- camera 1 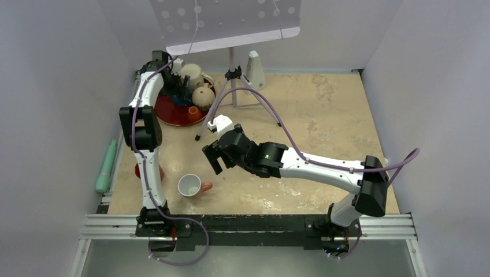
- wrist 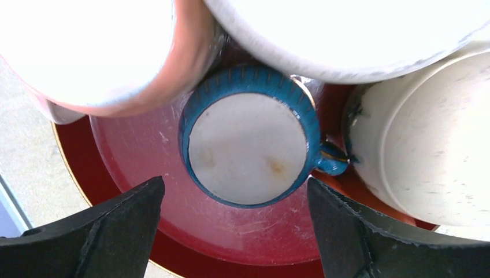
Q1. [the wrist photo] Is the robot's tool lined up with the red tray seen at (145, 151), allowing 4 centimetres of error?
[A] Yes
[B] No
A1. B

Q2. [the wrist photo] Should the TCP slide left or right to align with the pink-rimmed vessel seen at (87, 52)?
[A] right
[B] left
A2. B

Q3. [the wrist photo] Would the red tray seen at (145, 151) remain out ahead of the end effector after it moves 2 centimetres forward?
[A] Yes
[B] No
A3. A

